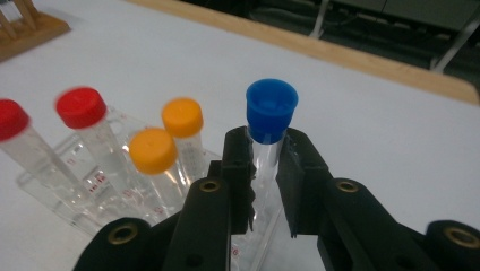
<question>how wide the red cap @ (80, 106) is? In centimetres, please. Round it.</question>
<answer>2</answer>
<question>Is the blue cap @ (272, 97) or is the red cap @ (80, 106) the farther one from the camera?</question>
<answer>red cap</answer>
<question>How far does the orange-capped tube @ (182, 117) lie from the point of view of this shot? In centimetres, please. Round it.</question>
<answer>12</answer>
